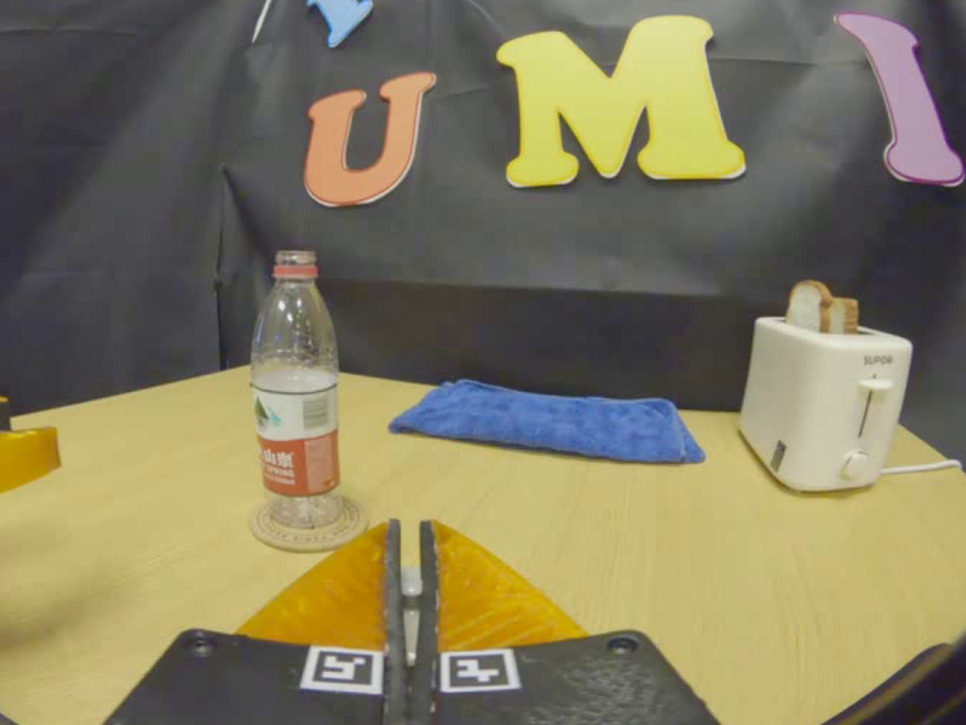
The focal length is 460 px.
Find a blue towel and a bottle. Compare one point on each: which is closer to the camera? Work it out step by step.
Blue towel: pixel (622, 430), depth ~ 48.5 cm
Bottle: pixel (294, 336), depth ~ 29.8 cm
Compare the depths: 29.8 < 48.5
Answer: bottle
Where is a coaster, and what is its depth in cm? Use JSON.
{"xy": [289, 538], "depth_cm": 29.2}
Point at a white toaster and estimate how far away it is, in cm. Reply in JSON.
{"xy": [800, 358], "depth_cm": 31.1}
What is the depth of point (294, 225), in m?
0.895
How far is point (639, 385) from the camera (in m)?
0.595
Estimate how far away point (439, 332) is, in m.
0.749
